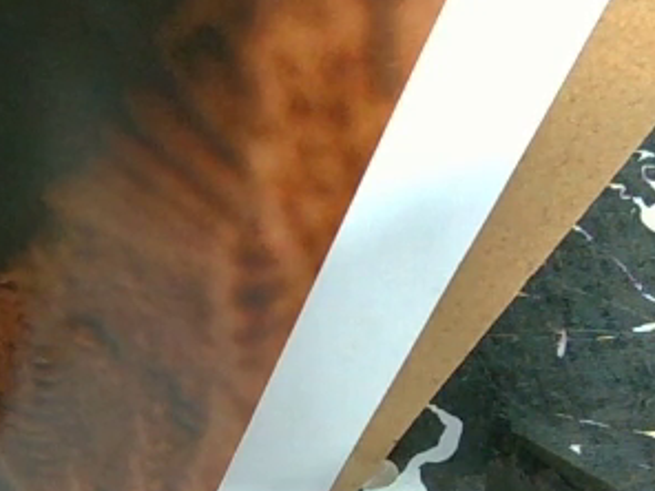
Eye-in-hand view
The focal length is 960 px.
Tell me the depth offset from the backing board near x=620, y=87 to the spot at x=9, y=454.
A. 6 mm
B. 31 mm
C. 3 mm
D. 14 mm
B. 31 mm
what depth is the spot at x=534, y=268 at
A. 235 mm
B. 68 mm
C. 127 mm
C. 127 mm
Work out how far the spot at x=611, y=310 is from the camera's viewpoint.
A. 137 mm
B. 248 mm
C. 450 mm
A. 137 mm
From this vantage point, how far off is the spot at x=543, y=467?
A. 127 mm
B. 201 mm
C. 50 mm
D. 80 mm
A. 127 mm
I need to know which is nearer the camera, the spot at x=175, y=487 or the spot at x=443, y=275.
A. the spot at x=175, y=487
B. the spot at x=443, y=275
B. the spot at x=443, y=275
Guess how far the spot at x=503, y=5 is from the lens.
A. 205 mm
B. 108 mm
B. 108 mm
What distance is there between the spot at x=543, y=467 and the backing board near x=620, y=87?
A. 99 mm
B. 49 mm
B. 49 mm
